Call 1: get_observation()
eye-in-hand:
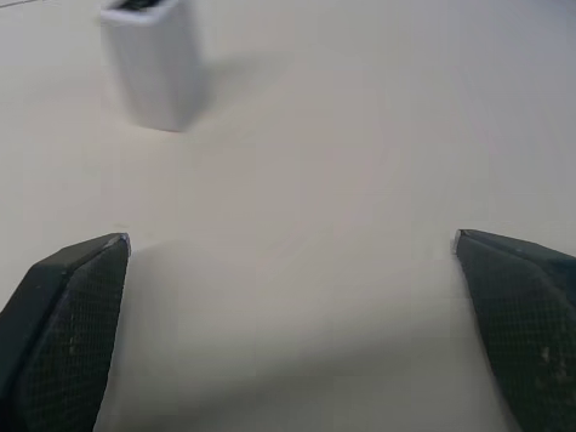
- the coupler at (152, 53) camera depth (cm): 11.3
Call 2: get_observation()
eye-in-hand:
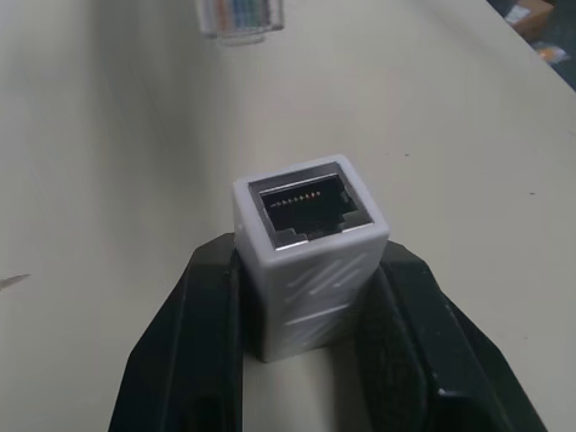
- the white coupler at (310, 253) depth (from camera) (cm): 6.9
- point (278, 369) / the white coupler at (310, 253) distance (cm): 3.3
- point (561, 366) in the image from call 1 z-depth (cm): 6.9
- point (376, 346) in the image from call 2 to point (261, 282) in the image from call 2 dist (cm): 2.2
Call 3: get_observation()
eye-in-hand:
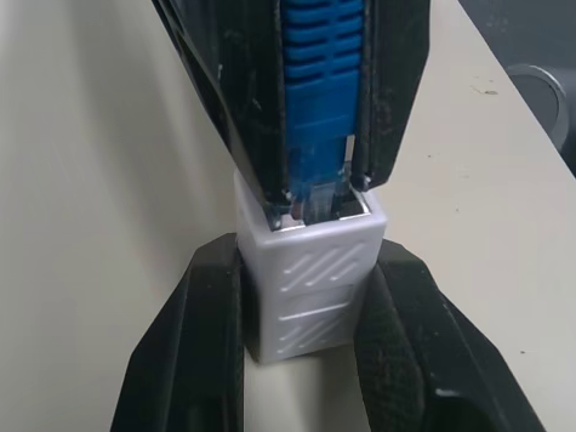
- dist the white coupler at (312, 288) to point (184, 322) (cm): 2.1
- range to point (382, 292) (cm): 7.4
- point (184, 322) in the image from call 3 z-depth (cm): 6.7
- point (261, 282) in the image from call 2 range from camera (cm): 7.2
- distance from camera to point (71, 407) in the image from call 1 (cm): 6.8
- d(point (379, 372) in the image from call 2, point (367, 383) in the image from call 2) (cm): 0.8
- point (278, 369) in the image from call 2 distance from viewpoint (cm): 9.1
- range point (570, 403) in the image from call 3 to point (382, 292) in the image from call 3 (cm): 5.2
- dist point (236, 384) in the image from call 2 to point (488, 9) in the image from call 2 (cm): 18.0
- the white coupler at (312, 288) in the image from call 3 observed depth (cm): 7.6
